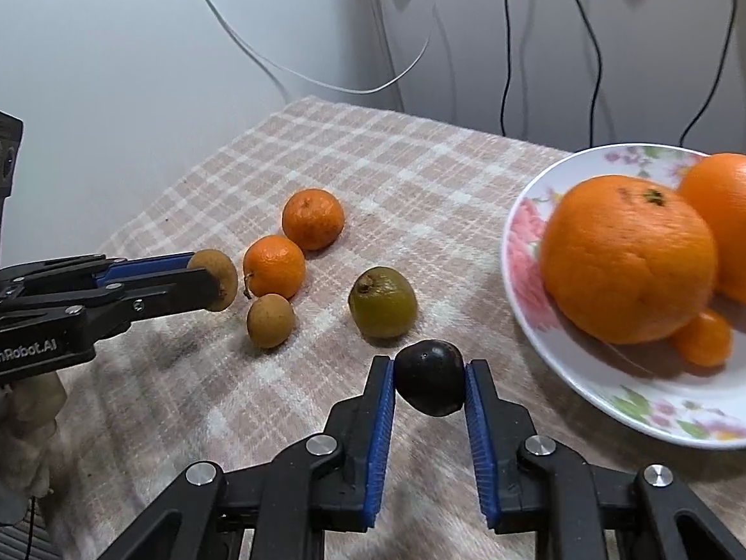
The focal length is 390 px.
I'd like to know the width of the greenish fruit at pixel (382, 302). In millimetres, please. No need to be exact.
approximately 31 mm
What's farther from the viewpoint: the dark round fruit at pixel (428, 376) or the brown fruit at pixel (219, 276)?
the brown fruit
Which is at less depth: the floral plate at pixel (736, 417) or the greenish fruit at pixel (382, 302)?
the floral plate
